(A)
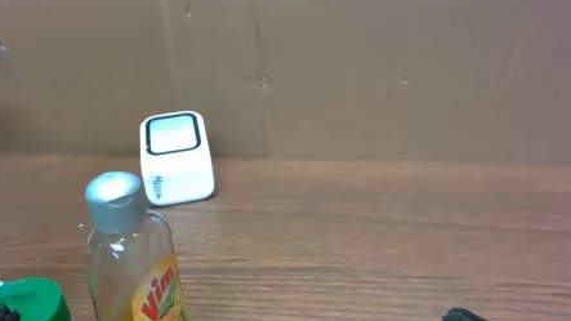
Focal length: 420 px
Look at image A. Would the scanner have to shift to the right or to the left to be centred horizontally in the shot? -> right
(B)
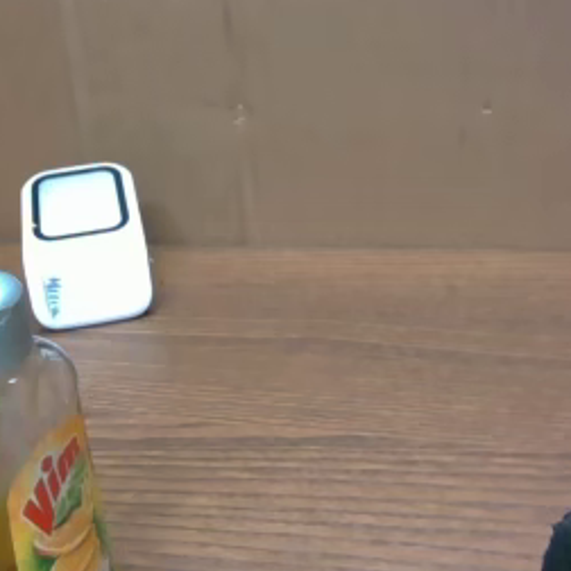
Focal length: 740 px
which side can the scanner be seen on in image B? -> left
